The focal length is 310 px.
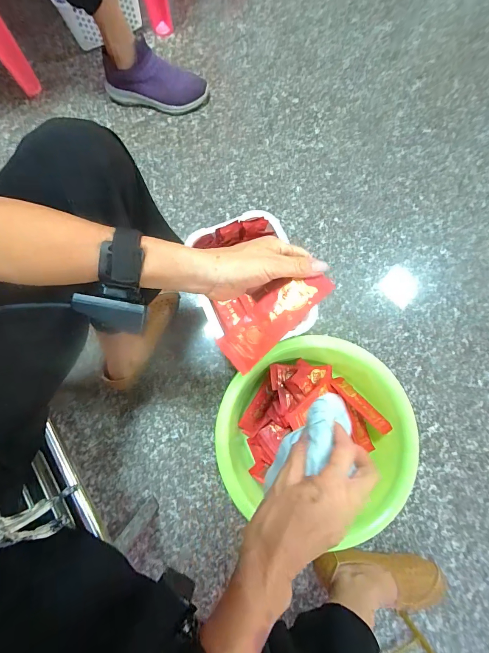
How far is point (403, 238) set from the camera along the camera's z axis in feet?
2.28

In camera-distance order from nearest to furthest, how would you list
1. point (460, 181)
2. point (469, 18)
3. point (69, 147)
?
point (69, 147), point (460, 181), point (469, 18)

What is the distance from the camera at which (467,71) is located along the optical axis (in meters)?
0.76

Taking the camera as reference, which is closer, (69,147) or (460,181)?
(69,147)

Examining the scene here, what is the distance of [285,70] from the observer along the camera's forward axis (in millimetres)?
765

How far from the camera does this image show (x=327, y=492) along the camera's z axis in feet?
0.84

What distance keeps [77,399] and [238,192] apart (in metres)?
0.57

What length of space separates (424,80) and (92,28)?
79.3cm

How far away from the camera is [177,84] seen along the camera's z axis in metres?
0.70

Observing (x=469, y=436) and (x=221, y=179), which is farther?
(x=221, y=179)

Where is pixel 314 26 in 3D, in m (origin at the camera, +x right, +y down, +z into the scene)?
(0.180, -0.767, 0.794)

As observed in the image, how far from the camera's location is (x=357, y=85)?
0.76 m

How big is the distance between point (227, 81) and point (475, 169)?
0.63m

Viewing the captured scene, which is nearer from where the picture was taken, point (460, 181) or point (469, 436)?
point (469, 436)

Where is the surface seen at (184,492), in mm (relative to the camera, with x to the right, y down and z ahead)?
(-115, 319, 596)

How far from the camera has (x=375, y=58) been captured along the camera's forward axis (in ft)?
2.53

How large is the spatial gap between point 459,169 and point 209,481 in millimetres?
881

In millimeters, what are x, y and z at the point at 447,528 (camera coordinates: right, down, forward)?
(379, 377, 579)

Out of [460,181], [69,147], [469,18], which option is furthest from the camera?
[469,18]

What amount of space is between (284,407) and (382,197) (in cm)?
52.9

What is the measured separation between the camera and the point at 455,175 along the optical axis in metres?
0.71

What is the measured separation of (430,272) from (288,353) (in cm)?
38.3

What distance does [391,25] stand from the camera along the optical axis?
2.570 feet
